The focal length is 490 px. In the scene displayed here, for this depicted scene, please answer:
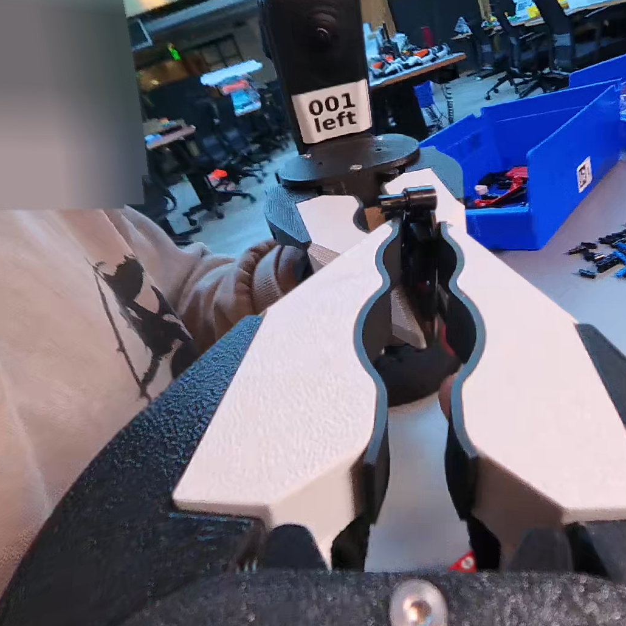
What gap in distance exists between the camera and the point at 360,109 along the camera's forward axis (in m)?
0.253

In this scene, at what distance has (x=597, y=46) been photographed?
281.8 centimetres

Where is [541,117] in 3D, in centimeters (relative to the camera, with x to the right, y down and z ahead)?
(32.9, -28.4, 62.6)

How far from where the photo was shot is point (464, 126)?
0.657 metres

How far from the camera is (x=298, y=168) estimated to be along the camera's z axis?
0.809 feet

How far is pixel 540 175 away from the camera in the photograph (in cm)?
42.0

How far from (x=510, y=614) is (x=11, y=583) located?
0.056 m

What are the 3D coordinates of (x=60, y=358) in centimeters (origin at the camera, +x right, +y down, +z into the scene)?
(-11.5, 1.8, 27.2)

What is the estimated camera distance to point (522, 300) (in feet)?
0.305

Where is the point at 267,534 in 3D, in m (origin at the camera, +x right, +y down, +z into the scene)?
(-0.004, 0.027, 0.067)

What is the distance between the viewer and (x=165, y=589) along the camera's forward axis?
0.206 feet

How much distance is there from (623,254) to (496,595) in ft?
1.390

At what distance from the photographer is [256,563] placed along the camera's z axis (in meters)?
0.067

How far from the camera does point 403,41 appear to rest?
4.456 m
